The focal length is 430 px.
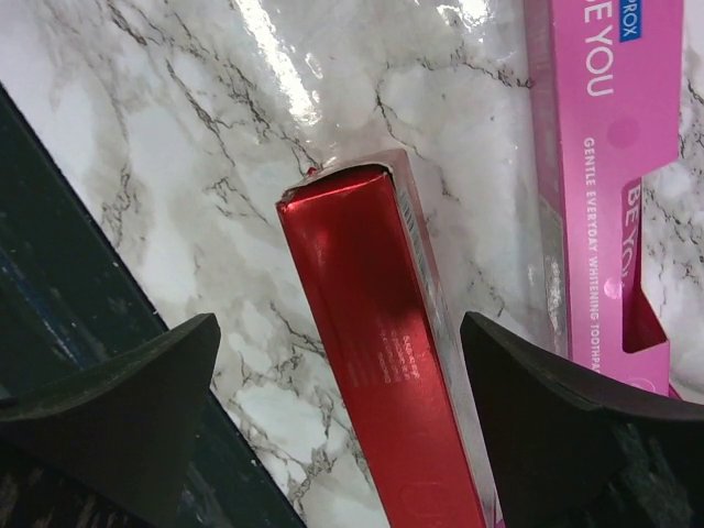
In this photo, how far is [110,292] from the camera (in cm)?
22.4

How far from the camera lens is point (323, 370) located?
0.22 meters

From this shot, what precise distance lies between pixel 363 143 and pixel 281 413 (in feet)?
0.49

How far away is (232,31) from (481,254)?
13.3cm

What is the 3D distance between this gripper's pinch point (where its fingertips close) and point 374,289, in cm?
2.7

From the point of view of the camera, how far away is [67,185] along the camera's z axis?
20.3 cm

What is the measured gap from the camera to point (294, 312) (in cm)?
20.9

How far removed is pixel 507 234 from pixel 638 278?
0.165ft

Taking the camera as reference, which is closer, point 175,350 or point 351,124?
point 175,350

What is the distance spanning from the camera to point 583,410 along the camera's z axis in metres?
0.07

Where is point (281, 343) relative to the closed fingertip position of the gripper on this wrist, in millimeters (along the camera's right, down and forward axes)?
(-31, 19, 69)

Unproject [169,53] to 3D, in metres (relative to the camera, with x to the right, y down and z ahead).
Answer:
(-0.075, -0.086, 0.172)

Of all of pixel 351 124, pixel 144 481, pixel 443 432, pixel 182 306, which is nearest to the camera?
pixel 144 481

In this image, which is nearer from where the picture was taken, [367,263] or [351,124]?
[367,263]

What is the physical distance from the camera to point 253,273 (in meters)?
0.20

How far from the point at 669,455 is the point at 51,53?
0.24 metres

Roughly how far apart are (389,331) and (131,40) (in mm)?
156

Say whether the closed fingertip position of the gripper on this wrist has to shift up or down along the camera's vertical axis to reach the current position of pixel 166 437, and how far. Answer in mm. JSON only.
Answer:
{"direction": "down", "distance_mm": 23}

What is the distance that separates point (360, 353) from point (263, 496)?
0.18m

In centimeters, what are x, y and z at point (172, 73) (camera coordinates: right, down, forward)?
(-7.5, -7.9, 17.5)

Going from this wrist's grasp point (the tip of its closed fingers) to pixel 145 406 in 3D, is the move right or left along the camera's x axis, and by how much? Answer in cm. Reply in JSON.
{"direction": "left", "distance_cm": 4.2}

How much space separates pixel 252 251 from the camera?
0.657ft

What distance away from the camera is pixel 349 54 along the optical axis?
0.16 metres

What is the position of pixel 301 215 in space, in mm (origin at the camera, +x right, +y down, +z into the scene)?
(-15, -15, 123)

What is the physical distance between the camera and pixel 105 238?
0.21 meters

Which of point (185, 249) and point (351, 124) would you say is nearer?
point (351, 124)

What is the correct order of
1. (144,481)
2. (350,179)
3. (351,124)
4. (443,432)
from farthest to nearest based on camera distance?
(351,124) > (443,432) > (350,179) > (144,481)
